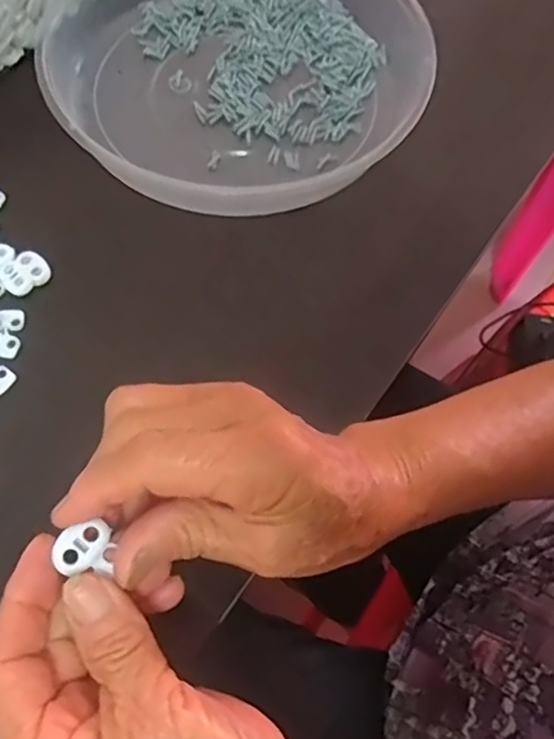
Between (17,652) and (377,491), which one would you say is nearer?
(17,652)

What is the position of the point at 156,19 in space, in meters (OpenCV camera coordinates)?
(-0.084, -0.243, 0.463)

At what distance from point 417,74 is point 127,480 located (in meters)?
0.329

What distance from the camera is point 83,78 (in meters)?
0.424

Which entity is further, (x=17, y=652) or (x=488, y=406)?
(x=488, y=406)

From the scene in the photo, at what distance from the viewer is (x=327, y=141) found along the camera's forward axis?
41.9cm

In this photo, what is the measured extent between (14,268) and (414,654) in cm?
33.5

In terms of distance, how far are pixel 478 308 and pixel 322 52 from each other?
931 mm

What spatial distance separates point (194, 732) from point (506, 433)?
0.172 m

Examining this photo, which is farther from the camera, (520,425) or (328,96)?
(328,96)

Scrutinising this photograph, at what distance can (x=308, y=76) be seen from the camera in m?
0.444

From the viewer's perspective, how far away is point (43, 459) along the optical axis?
32.0cm

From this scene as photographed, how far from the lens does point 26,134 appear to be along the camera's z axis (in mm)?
403

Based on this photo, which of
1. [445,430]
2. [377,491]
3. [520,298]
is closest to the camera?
[377,491]

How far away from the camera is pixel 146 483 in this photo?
20.7 cm

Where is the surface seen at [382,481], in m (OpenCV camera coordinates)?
(0.040, 0.043, 0.247)

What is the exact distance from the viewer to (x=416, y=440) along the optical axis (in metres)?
0.271

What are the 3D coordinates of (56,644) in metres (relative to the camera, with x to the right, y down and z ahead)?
(-0.075, 0.094, 0.214)

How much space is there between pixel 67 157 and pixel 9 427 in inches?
6.94

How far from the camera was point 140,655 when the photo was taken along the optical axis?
205 millimetres

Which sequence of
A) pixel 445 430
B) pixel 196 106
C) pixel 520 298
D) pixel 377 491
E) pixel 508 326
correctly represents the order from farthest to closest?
pixel 520 298 > pixel 508 326 > pixel 196 106 > pixel 445 430 > pixel 377 491

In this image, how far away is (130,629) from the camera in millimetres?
209

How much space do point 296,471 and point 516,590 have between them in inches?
8.61
